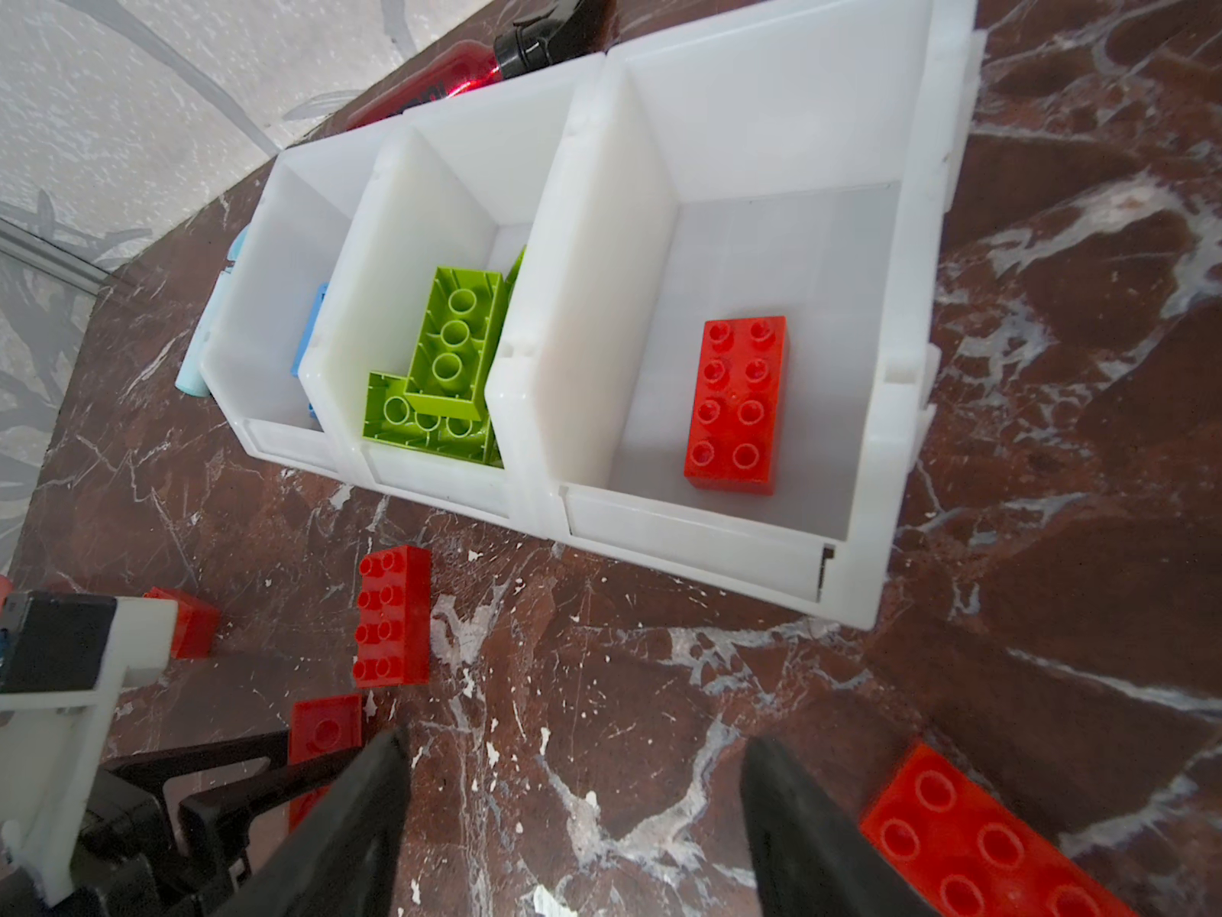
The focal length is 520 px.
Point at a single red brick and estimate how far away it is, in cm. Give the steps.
Pixel: (738, 402)
Endpoints: (727, 491), (742, 318)
Size in the image = sqrt((742 - 727)^2 + (491 - 318)^2) = 174 px
Physical size: about 6.6 cm
Distance = focal length * physical size / size in the image = 520 * 6.6 / 174 = 19.7 cm
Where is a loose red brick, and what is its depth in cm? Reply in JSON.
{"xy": [981, 841], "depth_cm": 13.5}
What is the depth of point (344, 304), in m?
0.248
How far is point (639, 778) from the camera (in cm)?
20.1
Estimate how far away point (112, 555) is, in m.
0.465
